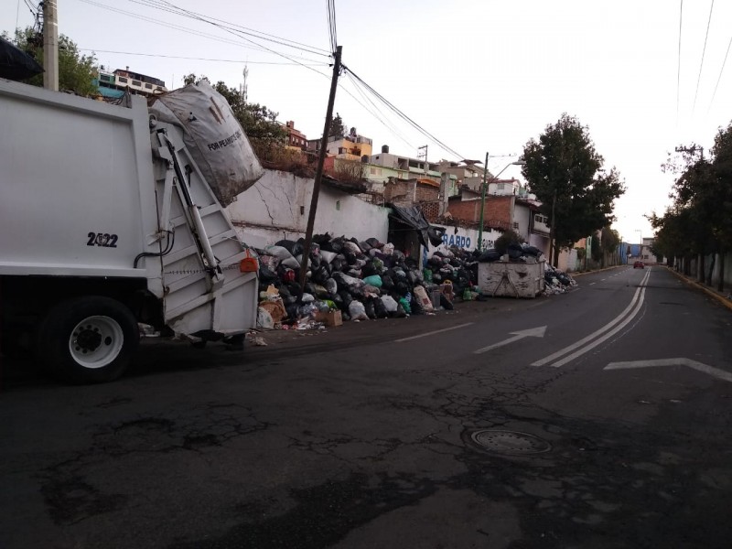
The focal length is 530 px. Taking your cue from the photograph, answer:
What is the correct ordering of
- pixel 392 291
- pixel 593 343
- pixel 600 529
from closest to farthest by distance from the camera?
pixel 600 529, pixel 593 343, pixel 392 291

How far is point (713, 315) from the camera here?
690 inches

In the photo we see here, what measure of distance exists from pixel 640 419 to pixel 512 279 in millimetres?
16555

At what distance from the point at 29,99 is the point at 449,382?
5.60 m

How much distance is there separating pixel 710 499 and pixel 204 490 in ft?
11.3

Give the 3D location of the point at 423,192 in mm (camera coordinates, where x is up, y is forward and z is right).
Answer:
(6210, 40125, 4336)

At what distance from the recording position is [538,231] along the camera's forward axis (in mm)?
48500

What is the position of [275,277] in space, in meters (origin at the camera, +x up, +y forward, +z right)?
(-0.08, 12.80, -2.18)

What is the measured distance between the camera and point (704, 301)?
23562 millimetres

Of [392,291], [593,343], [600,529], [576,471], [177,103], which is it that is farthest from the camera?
[392,291]

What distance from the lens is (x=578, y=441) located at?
4777 millimetres

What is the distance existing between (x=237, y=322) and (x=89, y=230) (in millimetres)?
2202

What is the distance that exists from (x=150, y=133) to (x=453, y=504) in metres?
5.16

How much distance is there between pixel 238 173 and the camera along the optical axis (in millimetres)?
7094

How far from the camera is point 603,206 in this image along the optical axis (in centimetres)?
4072

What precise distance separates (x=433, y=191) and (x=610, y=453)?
37897 millimetres

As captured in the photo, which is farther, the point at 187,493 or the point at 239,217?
the point at 239,217

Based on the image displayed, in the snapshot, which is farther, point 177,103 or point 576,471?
point 177,103

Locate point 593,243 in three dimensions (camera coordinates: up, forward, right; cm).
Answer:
(429, 7400, 3180)

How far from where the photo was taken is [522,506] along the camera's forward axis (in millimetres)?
3410

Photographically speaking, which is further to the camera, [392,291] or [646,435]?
[392,291]

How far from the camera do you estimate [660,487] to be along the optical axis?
3.85 m

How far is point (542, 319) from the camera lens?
14633 mm
